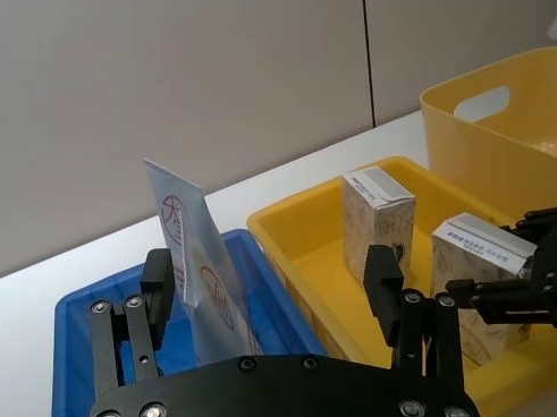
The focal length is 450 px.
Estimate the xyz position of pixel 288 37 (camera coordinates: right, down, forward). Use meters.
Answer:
(0.013, -0.219, 0.574)

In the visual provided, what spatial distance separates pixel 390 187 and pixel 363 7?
1.156 ft

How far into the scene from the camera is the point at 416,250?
43.9 cm

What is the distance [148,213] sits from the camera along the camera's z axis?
23.52 inches

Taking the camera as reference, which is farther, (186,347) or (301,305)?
(186,347)

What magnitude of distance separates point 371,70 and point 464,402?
0.605 m

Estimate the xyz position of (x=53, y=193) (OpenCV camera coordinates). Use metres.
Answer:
(-0.271, -0.019, 0.524)

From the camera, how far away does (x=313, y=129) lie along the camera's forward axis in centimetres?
66.0

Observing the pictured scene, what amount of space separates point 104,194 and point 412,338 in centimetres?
49.3

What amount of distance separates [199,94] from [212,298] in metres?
0.392

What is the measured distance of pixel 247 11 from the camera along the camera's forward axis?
535mm

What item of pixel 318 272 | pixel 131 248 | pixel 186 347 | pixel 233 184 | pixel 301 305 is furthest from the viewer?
pixel 233 184

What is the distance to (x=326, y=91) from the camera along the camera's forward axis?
2.092ft

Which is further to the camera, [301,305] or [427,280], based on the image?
[427,280]

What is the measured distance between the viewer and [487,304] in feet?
0.801

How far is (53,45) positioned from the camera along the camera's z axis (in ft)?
1.487

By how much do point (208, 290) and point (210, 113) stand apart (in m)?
0.396

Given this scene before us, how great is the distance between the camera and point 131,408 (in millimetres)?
108

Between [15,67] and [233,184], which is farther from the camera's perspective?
[233,184]

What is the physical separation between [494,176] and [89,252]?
456 millimetres

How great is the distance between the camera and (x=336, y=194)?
17.74 inches

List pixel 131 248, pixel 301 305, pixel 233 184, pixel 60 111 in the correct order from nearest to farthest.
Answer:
pixel 301 305 < pixel 60 111 < pixel 131 248 < pixel 233 184

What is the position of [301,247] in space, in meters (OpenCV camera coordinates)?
(0.023, 0.040, 0.458)
